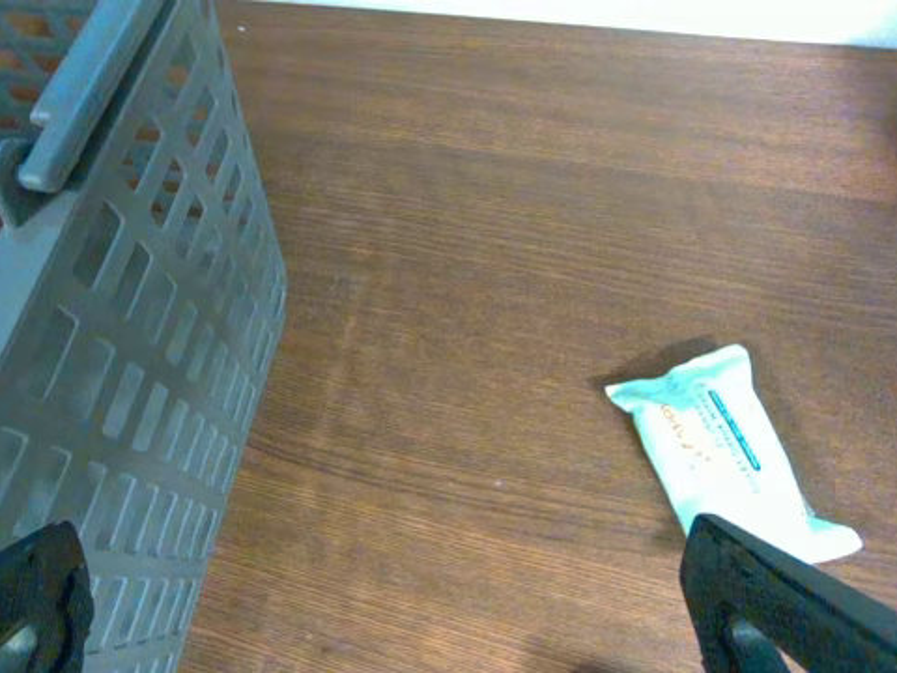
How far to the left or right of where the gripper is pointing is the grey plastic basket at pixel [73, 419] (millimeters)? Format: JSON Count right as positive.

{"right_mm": -99}

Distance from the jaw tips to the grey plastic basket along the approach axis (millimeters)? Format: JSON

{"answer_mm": 88}

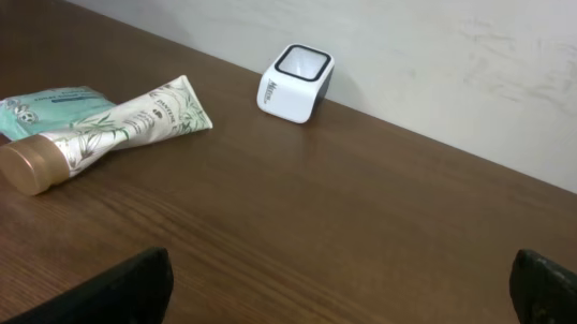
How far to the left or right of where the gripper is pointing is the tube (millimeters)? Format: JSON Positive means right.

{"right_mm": -253}

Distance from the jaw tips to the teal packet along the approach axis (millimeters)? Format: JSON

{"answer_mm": 255}

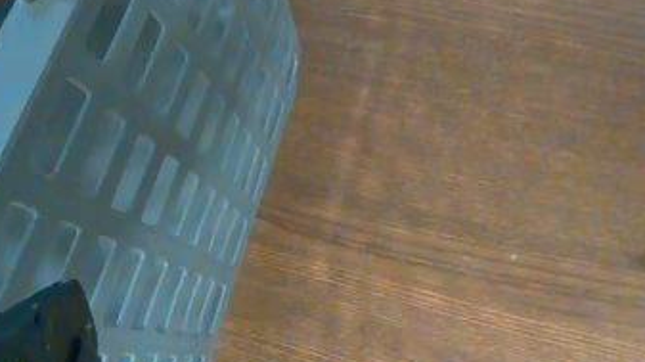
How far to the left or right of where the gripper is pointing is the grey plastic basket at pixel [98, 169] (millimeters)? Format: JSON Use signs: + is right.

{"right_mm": -98}

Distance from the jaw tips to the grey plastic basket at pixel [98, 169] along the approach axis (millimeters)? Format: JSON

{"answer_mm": 96}

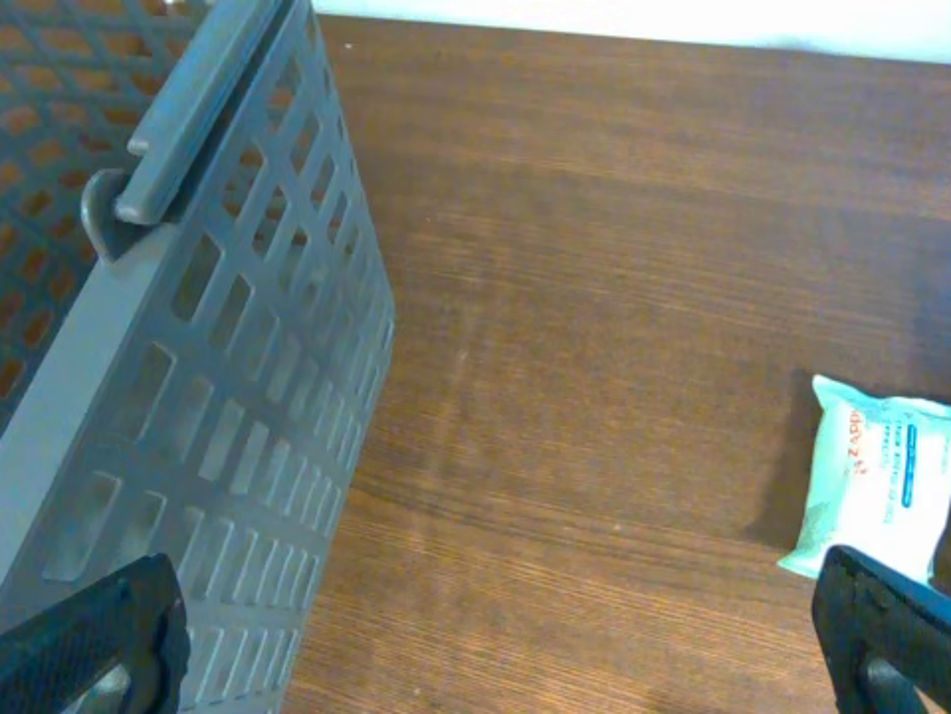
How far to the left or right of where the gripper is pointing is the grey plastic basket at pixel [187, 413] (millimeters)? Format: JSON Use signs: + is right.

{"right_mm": -91}

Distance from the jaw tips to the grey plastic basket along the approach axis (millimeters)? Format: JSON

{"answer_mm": 89}

